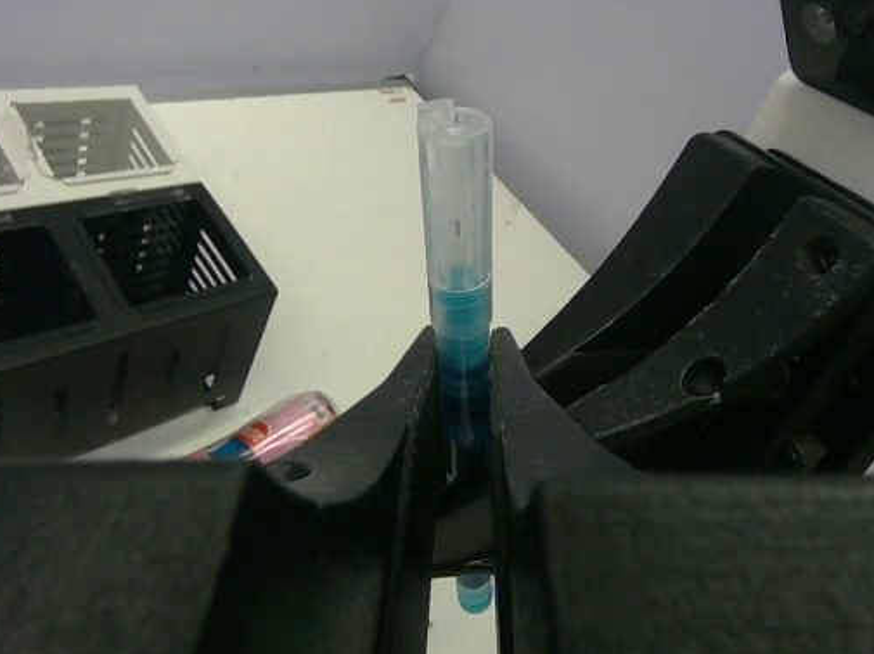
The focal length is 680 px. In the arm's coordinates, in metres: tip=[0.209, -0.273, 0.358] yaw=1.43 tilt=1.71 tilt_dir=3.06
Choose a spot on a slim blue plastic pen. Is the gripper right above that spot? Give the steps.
Slim blue plastic pen: pixel (456, 134)
Going straight down, the gripper lands: below the picture
Gap right in the picture ≈ -0.026 m
Gap up in the picture ≈ -0.012 m (measured parallel to the ground, though from here the point appears above the landing spot)
Picture right, in the arm's axes = (cos(yaw), sin(yaw)) = (cos(1.43), sin(1.43)) = (0.140, 0.990)
Picture up, in the arm's axes = (-sin(yaw), cos(yaw)) = (-0.990, 0.140)
Move = gap right · picture right + gap up · picture up = -0.026 · (0.140, 0.990) + (-0.012) · (-0.990, 0.140) = (0.008, -0.027) m
New position = tip + move = (0.209, -0.273) + (0.008, -0.027) = (0.217, -0.300) m
Length of the move = √(0.008² + (-0.027)²) = 0.028 m
Lined up (within 0.02 m)? 0.028 ≥ 0.02, so no
